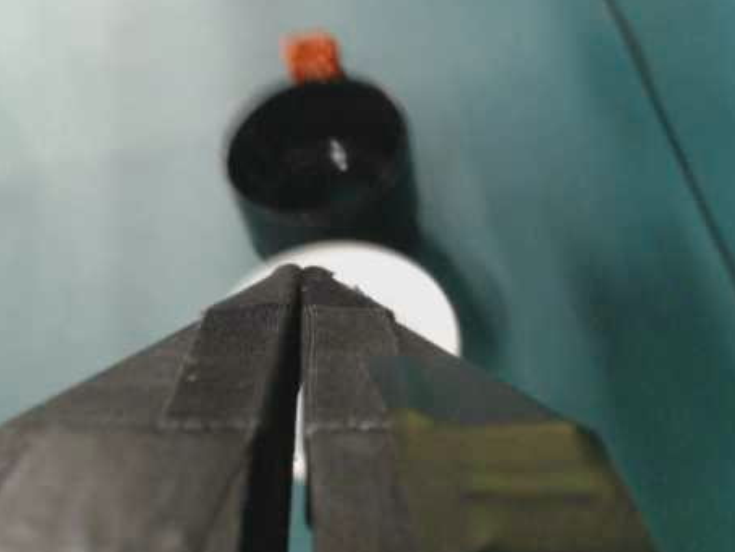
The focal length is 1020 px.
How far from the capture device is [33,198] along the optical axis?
1.541 ft

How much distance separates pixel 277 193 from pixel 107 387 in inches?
13.41

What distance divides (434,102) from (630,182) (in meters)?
0.10

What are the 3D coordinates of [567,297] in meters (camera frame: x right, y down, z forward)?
(0.077, 0.008, 0.394)

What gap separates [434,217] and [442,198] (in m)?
0.01

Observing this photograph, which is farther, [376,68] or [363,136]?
[376,68]

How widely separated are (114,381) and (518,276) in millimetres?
333

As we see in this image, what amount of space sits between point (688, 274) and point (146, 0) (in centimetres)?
32.3

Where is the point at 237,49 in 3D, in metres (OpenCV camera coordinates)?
(-0.065, -0.114, 0.510)

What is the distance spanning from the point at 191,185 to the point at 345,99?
0.10 m

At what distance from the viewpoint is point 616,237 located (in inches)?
16.01

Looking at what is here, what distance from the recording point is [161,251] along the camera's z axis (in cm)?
43.9

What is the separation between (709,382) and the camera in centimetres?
36.3

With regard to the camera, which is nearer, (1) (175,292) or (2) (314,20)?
(1) (175,292)

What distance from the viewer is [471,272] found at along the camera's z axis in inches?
16.05

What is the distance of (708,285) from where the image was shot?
387 mm

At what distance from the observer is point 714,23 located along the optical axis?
47.0 centimetres

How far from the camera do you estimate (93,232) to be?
452 millimetres

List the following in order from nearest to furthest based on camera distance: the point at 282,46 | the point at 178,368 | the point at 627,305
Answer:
1. the point at 178,368
2. the point at 627,305
3. the point at 282,46

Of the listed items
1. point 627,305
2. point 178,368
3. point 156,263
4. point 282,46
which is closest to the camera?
point 178,368

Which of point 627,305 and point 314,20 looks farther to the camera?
point 314,20

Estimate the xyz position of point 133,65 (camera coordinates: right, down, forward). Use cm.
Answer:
(-11.9, -10.7, 51.5)

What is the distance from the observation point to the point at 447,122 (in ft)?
1.50
